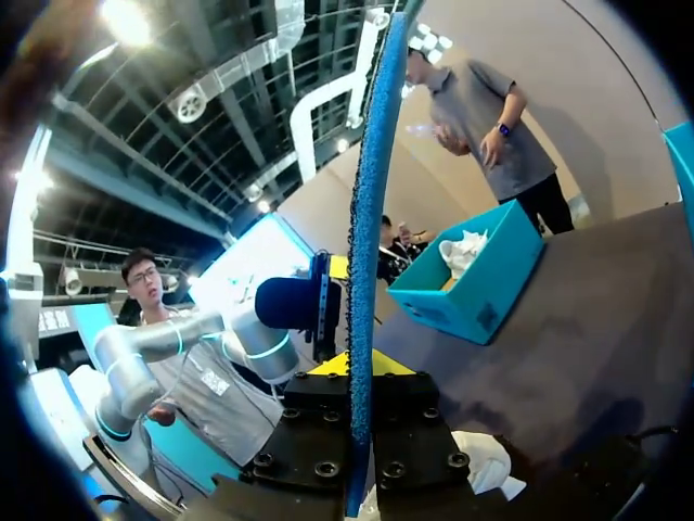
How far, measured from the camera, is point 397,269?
1.765 metres

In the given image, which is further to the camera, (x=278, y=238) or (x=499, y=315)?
(x=278, y=238)

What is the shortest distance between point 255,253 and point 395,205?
1332 mm

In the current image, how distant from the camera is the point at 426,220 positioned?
213.0 cm

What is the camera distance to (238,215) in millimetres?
5179

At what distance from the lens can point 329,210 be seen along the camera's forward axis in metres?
2.019

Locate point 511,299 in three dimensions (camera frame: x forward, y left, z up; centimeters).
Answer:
(39.0, -30.2, -6.5)

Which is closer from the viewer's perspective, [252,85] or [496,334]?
[496,334]

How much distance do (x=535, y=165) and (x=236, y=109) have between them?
432.5 centimetres

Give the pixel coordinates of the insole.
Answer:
(363, 249)

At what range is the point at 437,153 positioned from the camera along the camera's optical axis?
1986mm

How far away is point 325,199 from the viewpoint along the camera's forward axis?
2018mm

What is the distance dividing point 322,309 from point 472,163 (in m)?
2.179

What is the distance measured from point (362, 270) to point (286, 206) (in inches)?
82.92

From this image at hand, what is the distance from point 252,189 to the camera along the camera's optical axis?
4732 mm

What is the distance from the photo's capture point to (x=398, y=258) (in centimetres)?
175.2

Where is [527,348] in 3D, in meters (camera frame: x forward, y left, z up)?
(0.279, -0.265, -0.132)

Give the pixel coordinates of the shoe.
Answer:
(478, 456)
